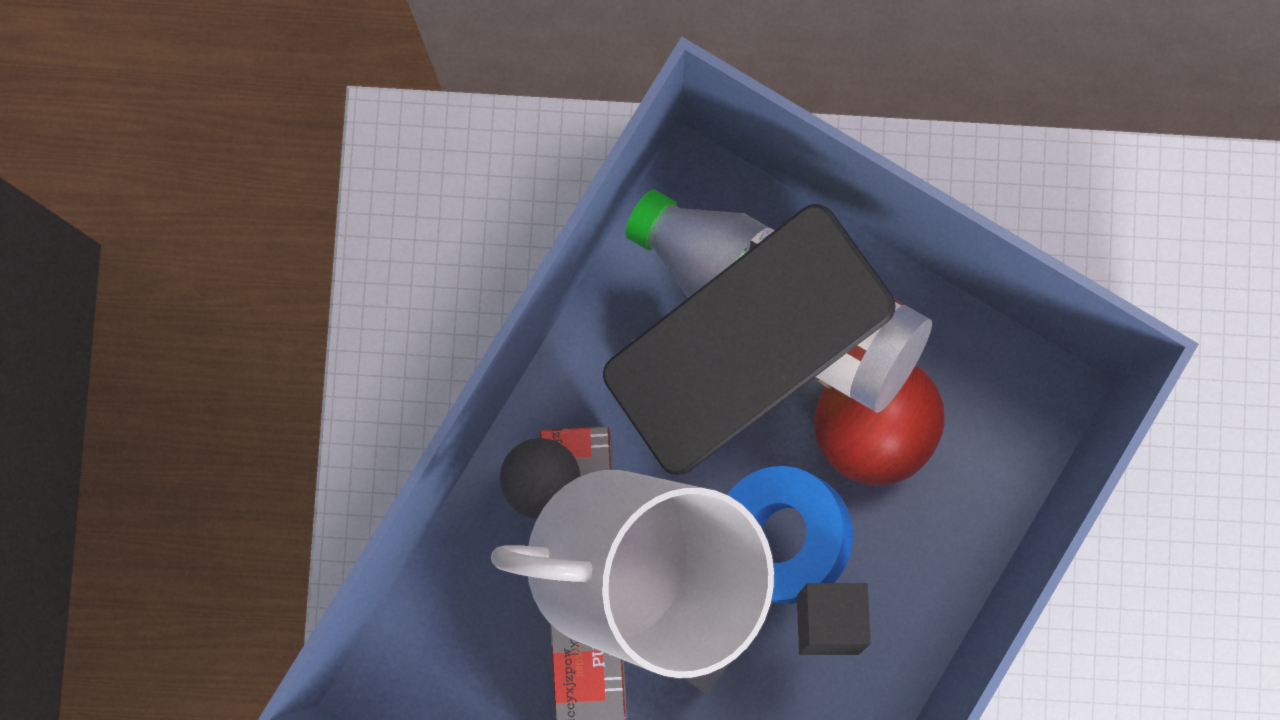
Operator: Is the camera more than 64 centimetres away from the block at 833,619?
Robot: yes
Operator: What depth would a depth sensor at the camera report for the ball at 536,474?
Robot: 113 centimetres
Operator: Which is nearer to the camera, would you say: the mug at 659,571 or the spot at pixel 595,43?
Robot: the mug at 659,571
